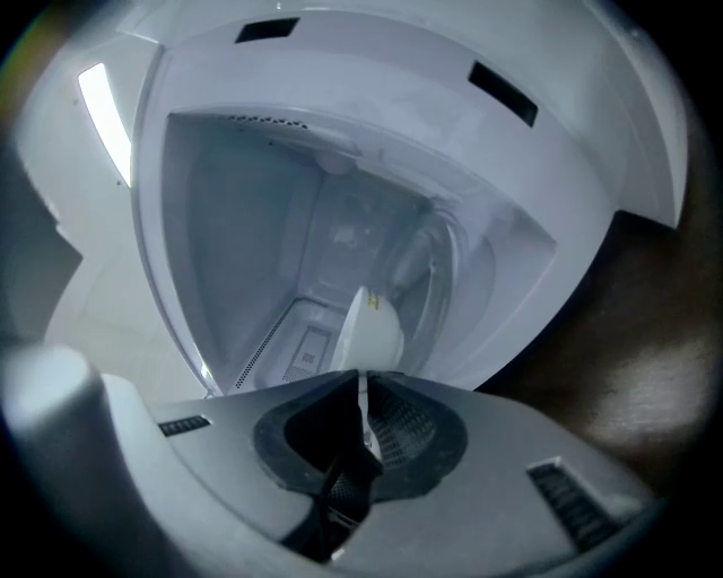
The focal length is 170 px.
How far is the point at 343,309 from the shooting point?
0.389 metres

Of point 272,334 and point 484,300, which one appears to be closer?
point 484,300

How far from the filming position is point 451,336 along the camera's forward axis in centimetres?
9.6

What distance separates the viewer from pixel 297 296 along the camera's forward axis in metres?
0.359

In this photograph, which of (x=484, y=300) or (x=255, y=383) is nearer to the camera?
(x=484, y=300)

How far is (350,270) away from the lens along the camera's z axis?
345mm

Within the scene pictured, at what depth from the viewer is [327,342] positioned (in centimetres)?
33.4

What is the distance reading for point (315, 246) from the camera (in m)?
0.320

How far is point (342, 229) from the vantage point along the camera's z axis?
299mm

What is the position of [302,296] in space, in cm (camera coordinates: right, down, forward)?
(-13.7, 2.2, 36.8)

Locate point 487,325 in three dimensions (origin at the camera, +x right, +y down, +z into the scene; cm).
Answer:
(6.2, 2.0, 7.3)

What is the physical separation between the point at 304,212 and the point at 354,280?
0.170 meters

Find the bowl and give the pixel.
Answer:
(367, 333)

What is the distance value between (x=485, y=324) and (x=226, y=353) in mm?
239

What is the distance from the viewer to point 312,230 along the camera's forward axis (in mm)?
299

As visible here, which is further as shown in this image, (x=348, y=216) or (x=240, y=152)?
(x=348, y=216)

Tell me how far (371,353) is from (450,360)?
0.049 meters

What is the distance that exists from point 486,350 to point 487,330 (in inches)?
0.47
